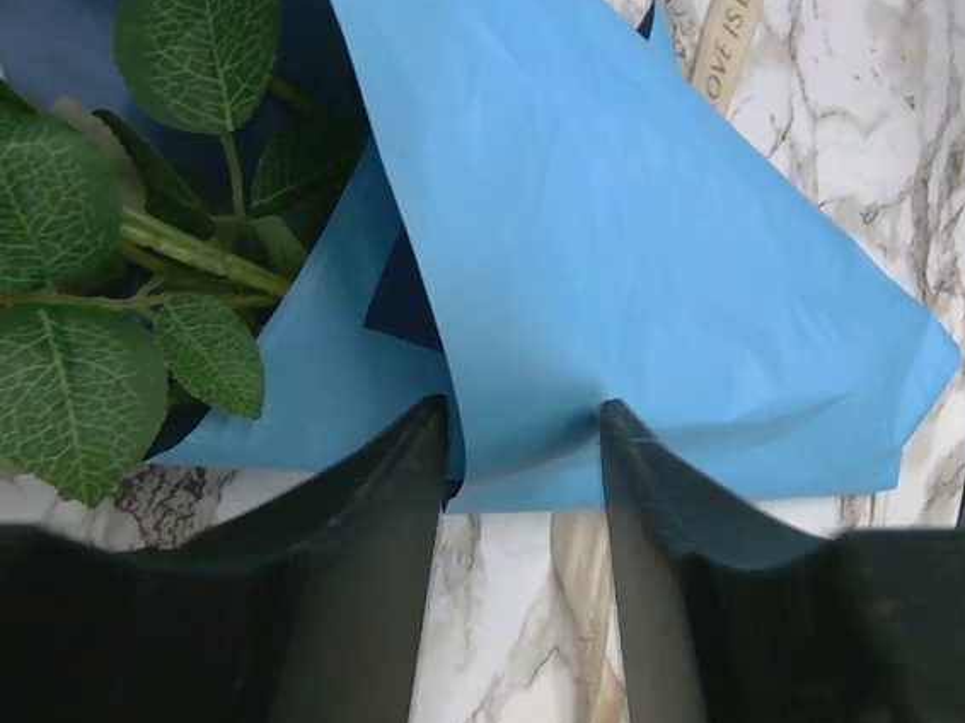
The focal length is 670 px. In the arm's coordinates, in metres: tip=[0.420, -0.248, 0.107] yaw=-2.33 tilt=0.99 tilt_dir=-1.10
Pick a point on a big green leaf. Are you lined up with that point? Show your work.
Big green leaf: pixel (58, 181)
Going straight down, the gripper lands at: (521, 414)
Error right in the picture ≈ -0.090 m
Error up in the picture ≈ 0.048 m
Picture right, in the arm's axes = (cos(yaw), sin(yaw)) = (cos(-2.33), sin(-2.33)) = (-0.688, -0.725)
Picture up, in the arm's axes = (-sin(yaw), cos(yaw)) = (0.725, -0.688)
Move = error right · picture right + error up · picture up = -0.090 · (-0.688, -0.725) + 0.048 · (0.725, -0.688) = (0.097, 0.032) m
New position = tip + move = (0.420, -0.248) + (0.097, 0.032) = (0.517, -0.216) m
Length of the move = √(0.097² + 0.032²) = 0.102 m
Lined up (within 0.02 m)? 0.102 ≥ 0.02, so no
